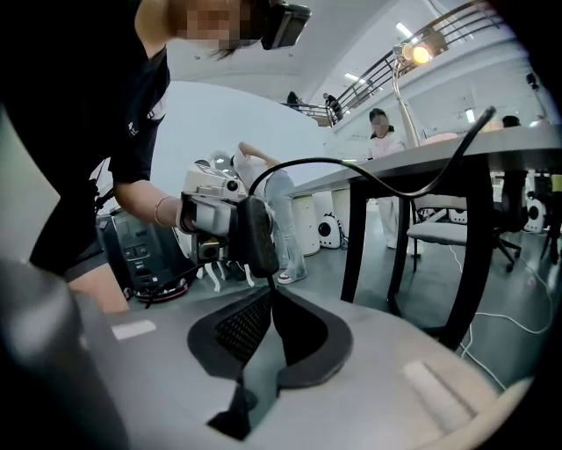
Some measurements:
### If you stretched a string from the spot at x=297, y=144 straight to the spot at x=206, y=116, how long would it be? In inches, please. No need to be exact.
around 58 inches

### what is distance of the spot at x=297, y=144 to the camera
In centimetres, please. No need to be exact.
around 199 centimetres

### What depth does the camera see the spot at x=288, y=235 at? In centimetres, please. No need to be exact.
around 105 centimetres

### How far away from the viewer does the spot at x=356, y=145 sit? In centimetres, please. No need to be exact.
around 428 centimetres

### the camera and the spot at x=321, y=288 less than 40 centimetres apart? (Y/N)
N

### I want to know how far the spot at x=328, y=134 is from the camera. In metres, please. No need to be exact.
around 3.89 metres

